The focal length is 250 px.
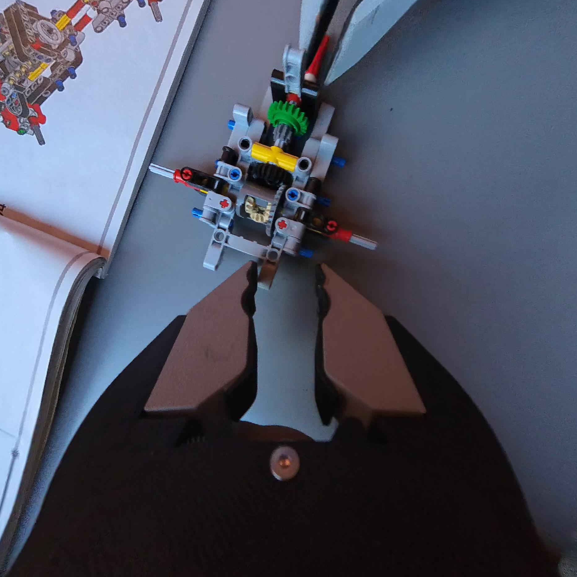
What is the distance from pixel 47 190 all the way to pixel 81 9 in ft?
0.344

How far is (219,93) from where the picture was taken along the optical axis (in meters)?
0.151

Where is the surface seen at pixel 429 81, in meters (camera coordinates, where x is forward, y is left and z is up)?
(0.151, -0.085, 0.124)

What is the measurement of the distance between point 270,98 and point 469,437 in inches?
6.73

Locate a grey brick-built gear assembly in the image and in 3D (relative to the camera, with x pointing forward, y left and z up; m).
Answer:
(266, 184), at (0.137, 0.012, 0.057)

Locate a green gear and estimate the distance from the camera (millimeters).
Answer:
[288, 116], 124 millimeters

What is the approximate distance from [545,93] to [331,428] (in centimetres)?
24.3

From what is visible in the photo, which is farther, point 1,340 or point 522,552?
point 1,340

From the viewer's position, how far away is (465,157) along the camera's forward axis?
0.154 metres

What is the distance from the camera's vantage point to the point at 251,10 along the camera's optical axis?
0.487ft

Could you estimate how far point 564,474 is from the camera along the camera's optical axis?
0.535 feet

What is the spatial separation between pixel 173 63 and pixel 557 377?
0.304 m

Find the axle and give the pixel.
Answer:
(318,55)

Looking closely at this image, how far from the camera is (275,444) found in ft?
0.175

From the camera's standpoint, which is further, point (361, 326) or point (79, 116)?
point (79, 116)

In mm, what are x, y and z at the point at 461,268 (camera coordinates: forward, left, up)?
(157, -109, 12)

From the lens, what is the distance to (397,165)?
0.154 meters

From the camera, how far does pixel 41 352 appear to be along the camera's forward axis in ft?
0.449

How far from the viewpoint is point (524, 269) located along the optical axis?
157 millimetres
